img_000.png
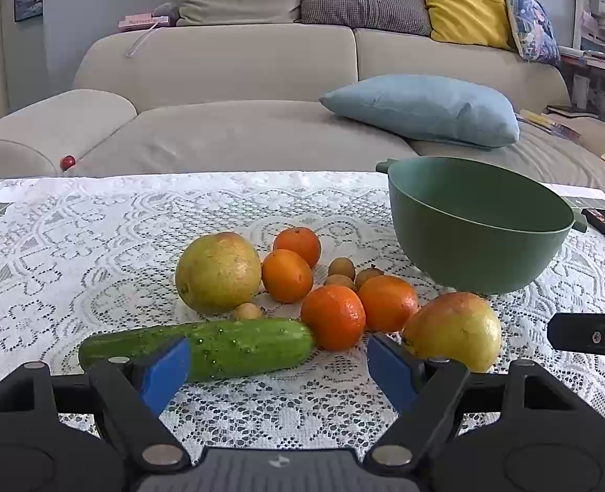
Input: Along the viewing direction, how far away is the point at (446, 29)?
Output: 121.6 cm
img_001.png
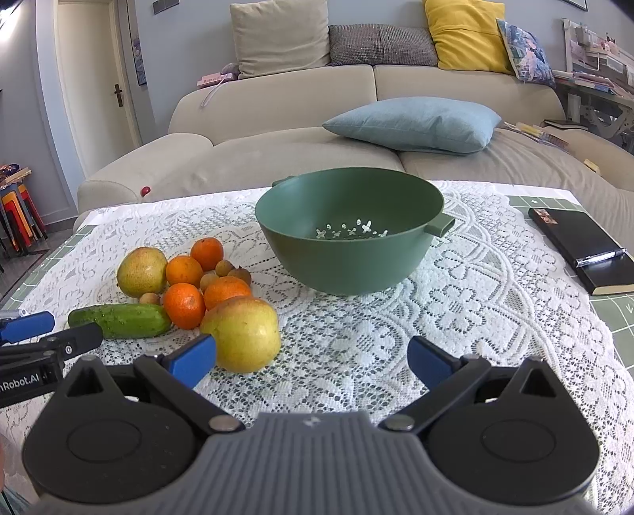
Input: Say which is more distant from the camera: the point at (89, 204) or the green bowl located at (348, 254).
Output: The point at (89, 204)
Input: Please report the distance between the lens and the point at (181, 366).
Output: 9.5 cm
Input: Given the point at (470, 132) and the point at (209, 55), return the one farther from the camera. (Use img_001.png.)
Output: The point at (209, 55)
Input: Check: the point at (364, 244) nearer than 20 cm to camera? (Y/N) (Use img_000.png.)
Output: N
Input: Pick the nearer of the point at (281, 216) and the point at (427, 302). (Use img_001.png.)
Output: The point at (427, 302)
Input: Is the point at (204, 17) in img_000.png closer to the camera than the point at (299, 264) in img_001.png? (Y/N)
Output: N
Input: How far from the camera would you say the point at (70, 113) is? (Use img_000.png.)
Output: 82.4 cm
